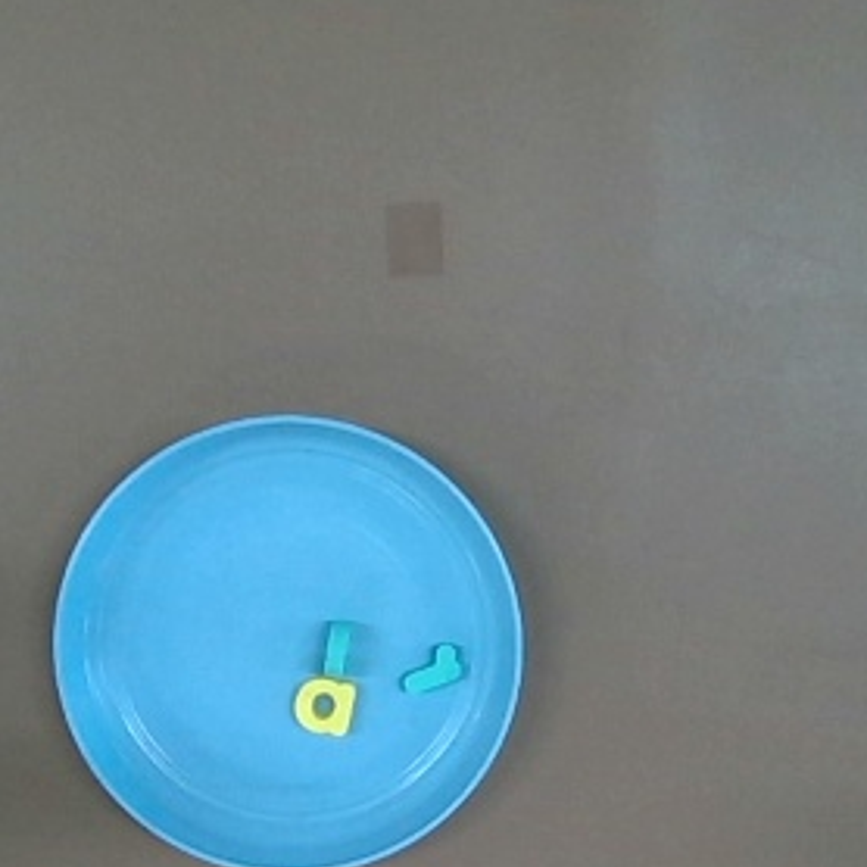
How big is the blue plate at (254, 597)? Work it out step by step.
Real size ≈ 19.8 cm
Edge pixels: (123, 481), (452, 809)
Size in pixels = √((452 − 123)² + (809 − 481)²) = 465 px
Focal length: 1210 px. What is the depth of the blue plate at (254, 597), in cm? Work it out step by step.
Distance = focal length × real size ÷ size in pixels = 1210 × 19.8 ÷ 465 = 51.5 cm
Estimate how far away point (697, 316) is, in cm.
51.7
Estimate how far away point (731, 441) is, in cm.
52.6
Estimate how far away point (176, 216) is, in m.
0.505
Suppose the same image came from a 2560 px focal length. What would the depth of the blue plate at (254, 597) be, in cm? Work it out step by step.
Distance = focal length × real size ÷ size in pixels = 2560 × 19.8 ÷ 465 = 109.0 cm
